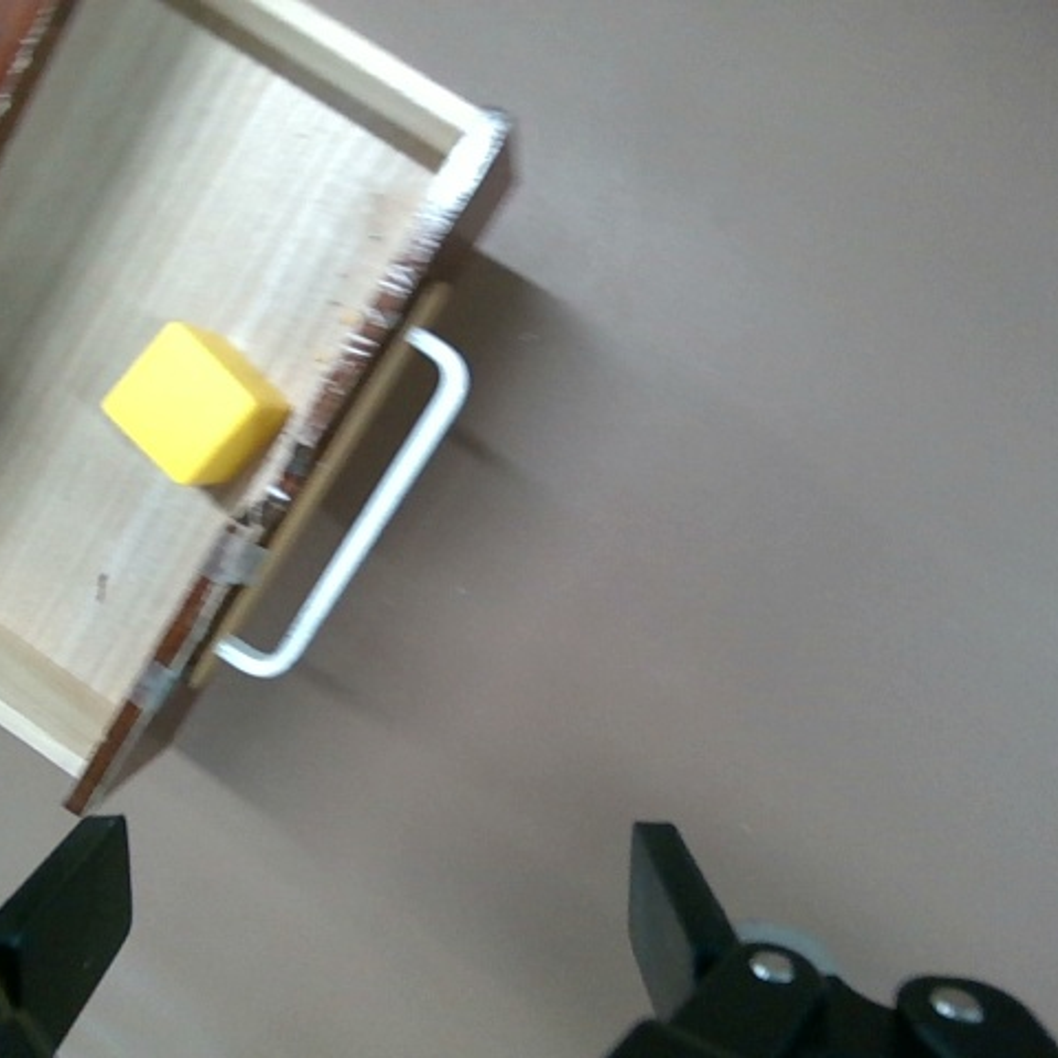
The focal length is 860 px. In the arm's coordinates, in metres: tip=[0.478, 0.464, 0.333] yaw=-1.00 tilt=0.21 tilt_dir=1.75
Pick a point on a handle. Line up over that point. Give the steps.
Handle: pixel (380, 505)
Going straight down, the gripper lands at: (533, 613)
Gap right in the image ~ -0.052 m
Gap up in the image ~ 0.064 m
Image right, in the arm's axes = (cos(yaw), sin(yaw)) = (cos(-1.00), sin(-1.00)) = (0.540, -0.841)
Image up, in the arm's axes = (-sin(yaw), cos(yaw)) = (0.841, 0.540)
Move = gap right * image right + gap up * image up = -0.052 * (0.540, -0.841) + 0.064 * (0.841, 0.540) = (0.026, 0.078) m
New position = tip + move = (0.478, 0.464) + (0.026, 0.078) = (0.504, 0.542) m
Length of the move = sqrt(0.026**2 + 0.078**2) = 0.082 m
Lined up before the move (within 0.02 m)? 0.082 >= 0.02, so no
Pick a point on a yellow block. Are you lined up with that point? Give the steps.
Yellow block: pixel (190, 404)
Going straight down, the gripper lands at: (533, 613)
Gap right in the image ~ -0.124 m
Gap up in the image ~ 0.107 m
Image right, in the arm's axes = (cos(yaw), sin(yaw)) = (cos(-1.00), sin(-1.00)) = (0.540, -0.841)
Image up, in the arm's axes = (-sin(yaw), cos(yaw)) = (0.841, 0.540)
Move = gap right * image right + gap up * image up = -0.124 * (0.540, -0.841) + 0.107 * (0.841, 0.540) = (0.023, 0.162) m
New position = tip + move = (0.478, 0.464) + (0.023, 0.162) = (0.501, 0.626) m
Length of the move = sqrt(0.023**2 + 0.162**2) = 0.164 m
Lined up (within 0.02 m)? 0.164 >= 0.02, so no
